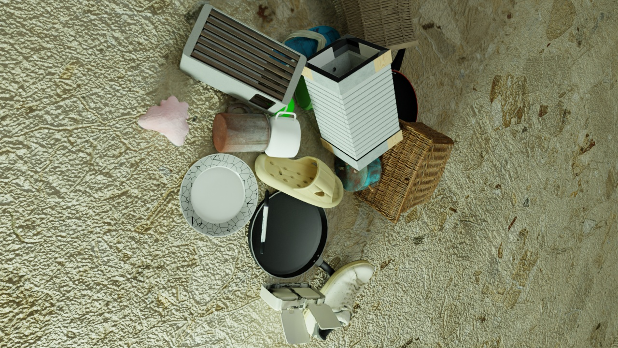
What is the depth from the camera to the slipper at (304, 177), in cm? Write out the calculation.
Edges: (257, 157), (343, 194)
Real size across the view ≈ 23.0 cm
Size in the image = √((343 - 257)² + (194 - 157)²) = 94 px
Focal length ≈ 440 px
Distance = focal length · real size / size in the image = 440 · 23.0 / 94 = 107.7 cm
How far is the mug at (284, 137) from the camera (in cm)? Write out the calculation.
Edges: (282, 111), (282, 157)
Real size across the view ≈ 10.7 cm
Size in the image = 157 - 111 = 46 px
Distance = focal length · real size / size in the image = 440 · 10.7 / 46 = 102.3 cm
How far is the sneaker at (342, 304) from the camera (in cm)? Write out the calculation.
Edges: (367, 261), (312, 336)
Real size across the view ≈ 23.9 cm
Size in the image = √((367 - 312)² + (336 - 261)²) = 93 px
Distance = focal length · real size / size in the image = 440 · 23.9 / 93 = 113.1 cm
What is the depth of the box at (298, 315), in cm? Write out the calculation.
Edges: (273, 284), (307, 342)
Real size across the view ≈ 16.2 cm
Size in the image = √((307 - 273)² + (342 - 284)²) = 67 px
Distance = focal length · real size / size in the image = 440 · 16.2 / 67 = 106.4 cm
